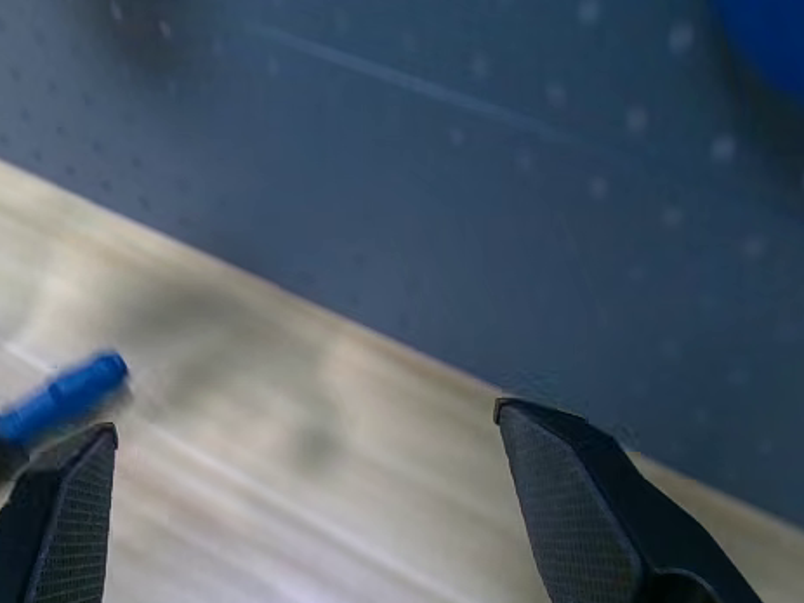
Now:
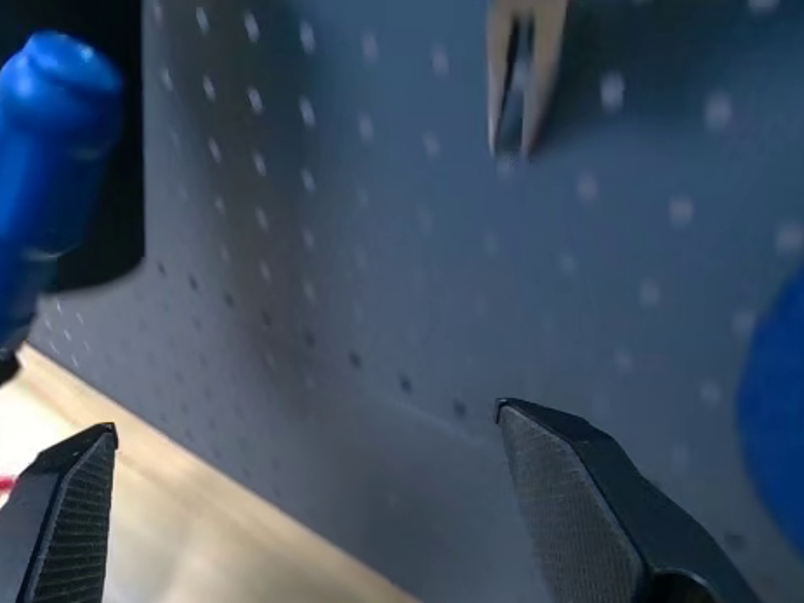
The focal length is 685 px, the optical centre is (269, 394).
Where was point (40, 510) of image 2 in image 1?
on the gripper
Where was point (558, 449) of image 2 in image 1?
on the gripper
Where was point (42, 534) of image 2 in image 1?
on the gripper
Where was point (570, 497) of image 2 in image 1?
on the gripper
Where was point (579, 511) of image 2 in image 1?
on the gripper
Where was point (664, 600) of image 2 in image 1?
on the gripper
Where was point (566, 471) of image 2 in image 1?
on the gripper
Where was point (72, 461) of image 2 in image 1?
on the gripper
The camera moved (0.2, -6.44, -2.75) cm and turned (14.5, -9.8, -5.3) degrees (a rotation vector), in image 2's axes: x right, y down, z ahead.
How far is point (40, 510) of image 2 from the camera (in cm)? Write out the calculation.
In image 1: it moves with the camera, so can't triangulate
Estimated depth ≈ 9.6 cm
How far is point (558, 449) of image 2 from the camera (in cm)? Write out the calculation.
In image 1: it moves with the camera, so can't triangulate
Estimated depth ≈ 10.2 cm
